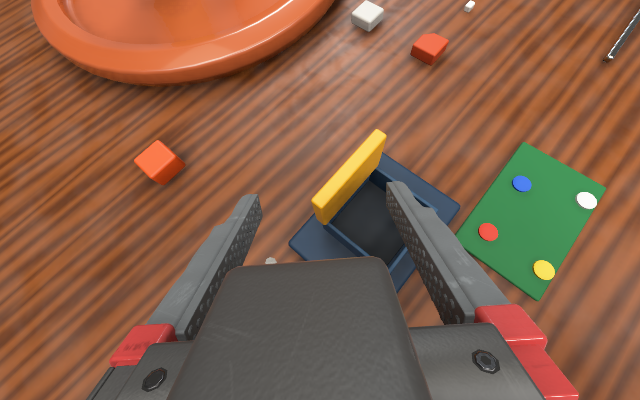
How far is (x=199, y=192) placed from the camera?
10.68 inches

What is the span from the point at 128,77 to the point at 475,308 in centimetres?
39.3

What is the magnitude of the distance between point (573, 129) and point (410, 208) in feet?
0.864

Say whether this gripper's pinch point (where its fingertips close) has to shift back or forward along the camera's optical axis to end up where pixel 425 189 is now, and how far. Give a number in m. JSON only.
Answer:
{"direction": "forward", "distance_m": 0.073}

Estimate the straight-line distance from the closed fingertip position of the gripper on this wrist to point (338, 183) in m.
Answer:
0.015

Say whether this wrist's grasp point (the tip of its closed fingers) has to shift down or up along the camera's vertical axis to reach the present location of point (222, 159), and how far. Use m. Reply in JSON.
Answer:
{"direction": "up", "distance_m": 0.044}

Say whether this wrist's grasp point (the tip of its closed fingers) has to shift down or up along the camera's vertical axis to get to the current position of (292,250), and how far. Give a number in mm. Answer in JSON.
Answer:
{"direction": "down", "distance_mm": 48}

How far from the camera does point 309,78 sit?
1.021 feet

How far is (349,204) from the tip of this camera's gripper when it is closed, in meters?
0.075

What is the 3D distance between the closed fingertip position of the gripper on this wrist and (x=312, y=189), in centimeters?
9.5

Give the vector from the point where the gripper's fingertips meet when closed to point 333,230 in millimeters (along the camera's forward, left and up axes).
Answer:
(37, -9, -24)

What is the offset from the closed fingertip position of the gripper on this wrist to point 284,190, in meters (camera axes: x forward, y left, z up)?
(0.096, 0.038, 0.009)

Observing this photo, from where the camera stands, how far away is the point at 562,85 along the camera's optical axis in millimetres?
282

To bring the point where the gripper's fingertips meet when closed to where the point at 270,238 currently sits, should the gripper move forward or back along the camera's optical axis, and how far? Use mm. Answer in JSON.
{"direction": "forward", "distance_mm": 81}

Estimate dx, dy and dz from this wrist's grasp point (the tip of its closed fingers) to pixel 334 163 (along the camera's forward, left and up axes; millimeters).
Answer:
(102, -13, 38)

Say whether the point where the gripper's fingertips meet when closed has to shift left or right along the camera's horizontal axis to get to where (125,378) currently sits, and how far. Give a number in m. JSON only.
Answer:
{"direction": "left", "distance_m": 0.049}

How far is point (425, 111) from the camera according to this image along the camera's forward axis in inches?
11.18

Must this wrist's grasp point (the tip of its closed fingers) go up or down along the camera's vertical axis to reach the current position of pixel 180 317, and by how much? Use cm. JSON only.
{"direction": "down", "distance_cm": 3.7}

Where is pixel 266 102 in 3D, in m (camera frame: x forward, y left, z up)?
(0.304, 0.062, 0.114)

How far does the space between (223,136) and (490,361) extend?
298mm
